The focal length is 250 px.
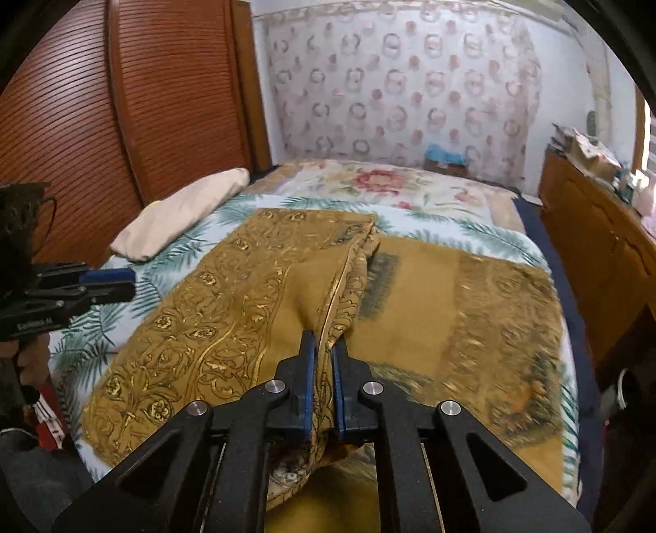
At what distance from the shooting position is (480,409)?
0.134 m

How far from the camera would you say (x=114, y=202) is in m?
0.696

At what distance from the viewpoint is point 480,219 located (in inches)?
33.62

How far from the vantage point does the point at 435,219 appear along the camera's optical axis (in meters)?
0.336

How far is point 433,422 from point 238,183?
1.647 ft

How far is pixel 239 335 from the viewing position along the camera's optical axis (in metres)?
0.154

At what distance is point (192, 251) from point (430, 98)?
6.559ft

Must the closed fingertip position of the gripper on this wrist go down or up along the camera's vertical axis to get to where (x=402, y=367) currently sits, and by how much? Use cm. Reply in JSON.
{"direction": "down", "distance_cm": 3.3}

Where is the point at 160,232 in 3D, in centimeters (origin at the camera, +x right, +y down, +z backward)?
(-25.7, -6.3, -34.7)

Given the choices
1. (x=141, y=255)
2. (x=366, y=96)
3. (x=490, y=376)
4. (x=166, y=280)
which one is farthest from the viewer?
(x=366, y=96)

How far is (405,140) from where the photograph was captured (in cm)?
176.5

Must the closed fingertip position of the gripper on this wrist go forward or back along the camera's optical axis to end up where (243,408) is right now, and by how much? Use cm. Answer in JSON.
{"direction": "back", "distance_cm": 6.3}

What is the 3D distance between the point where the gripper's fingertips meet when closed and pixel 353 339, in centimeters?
7.5

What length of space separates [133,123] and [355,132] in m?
1.705

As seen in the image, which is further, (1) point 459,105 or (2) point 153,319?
(1) point 459,105

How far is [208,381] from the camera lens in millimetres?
127

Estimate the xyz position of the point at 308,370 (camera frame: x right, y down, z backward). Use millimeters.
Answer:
(-5, 36, -89)

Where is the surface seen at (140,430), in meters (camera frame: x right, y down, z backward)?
(-0.105, 0.092, -0.097)

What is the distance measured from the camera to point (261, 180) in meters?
1.215

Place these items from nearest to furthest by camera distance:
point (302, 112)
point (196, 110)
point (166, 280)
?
1. point (166, 280)
2. point (196, 110)
3. point (302, 112)

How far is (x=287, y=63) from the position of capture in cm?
163.1

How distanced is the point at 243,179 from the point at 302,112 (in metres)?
1.888

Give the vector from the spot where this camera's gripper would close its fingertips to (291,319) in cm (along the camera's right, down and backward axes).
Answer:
(-1.8, -0.9, -1.5)

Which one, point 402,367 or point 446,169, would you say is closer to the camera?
point 402,367

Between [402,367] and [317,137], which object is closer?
[402,367]

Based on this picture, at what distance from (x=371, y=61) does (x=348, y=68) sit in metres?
0.202
